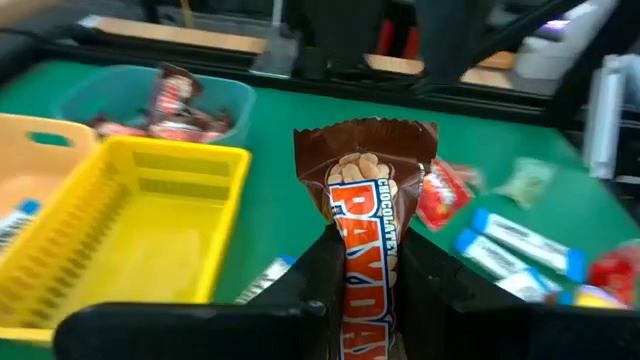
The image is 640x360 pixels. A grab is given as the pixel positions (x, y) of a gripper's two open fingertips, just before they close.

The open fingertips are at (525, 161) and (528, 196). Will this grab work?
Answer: No

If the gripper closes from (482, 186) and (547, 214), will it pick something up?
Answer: No

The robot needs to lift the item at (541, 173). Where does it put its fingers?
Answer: [[497, 172], [556, 183]]

